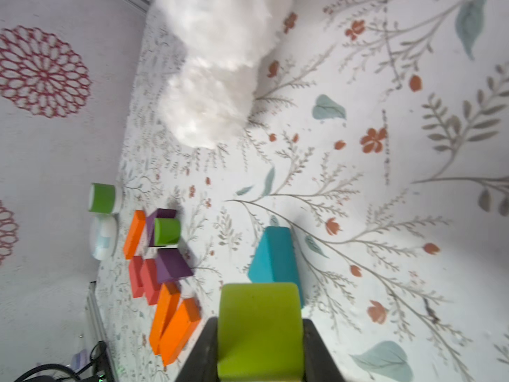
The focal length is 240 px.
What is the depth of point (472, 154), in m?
0.119
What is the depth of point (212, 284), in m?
0.265
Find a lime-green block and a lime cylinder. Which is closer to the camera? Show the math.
Lime-green block: at (259, 331), depth: about 8.1 cm
Lime cylinder: at (166, 226), depth: about 32.2 cm
Compare the depths: 8.1 < 32.2
Closer: lime-green block
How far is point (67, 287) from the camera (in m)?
0.654
